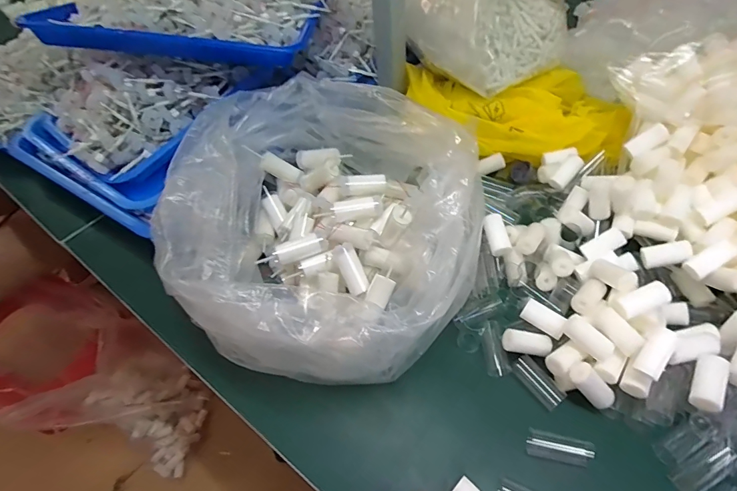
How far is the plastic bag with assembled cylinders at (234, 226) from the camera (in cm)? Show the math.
Opposite edges: (152, 223), (482, 223)
Real size ≈ 32.5 cm
Apparent size = 482 − 152 = 330 px
Focal length ≈ 410 px
Distance from the camera = focal length × real size / apparent size = 410 × 32.5 / 330 = 40.4 cm
